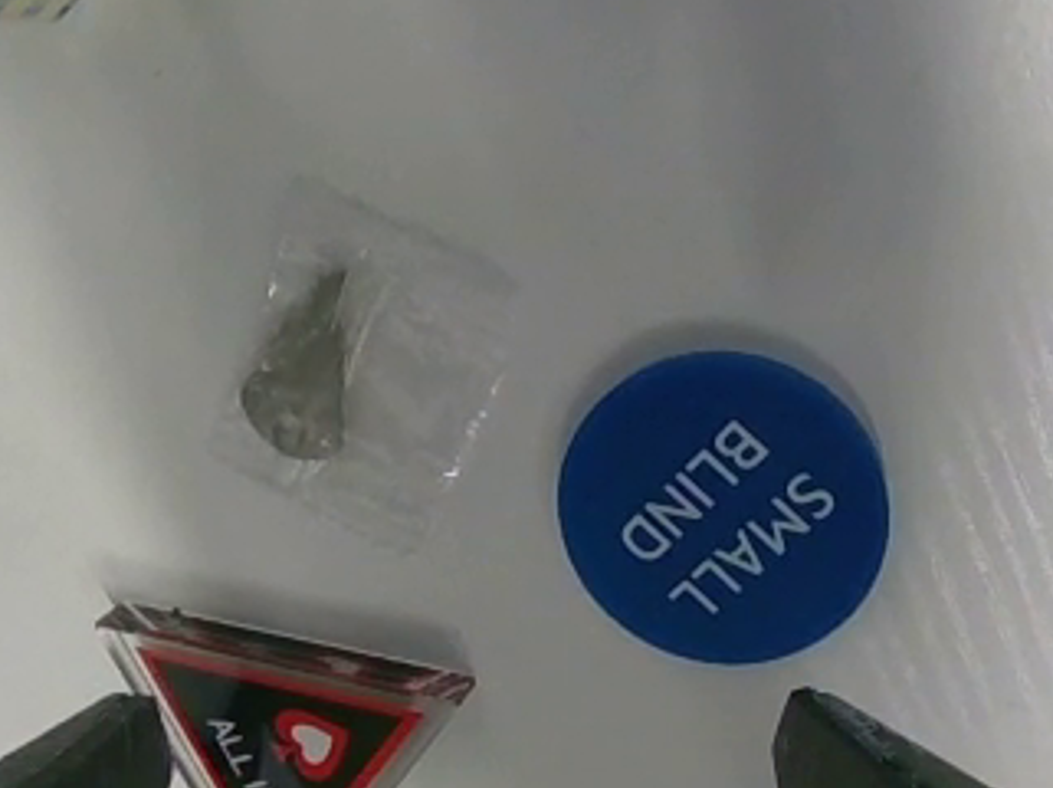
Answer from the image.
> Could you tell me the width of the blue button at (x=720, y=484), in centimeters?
4.8 centimeters.
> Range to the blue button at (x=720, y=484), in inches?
7.4 inches.
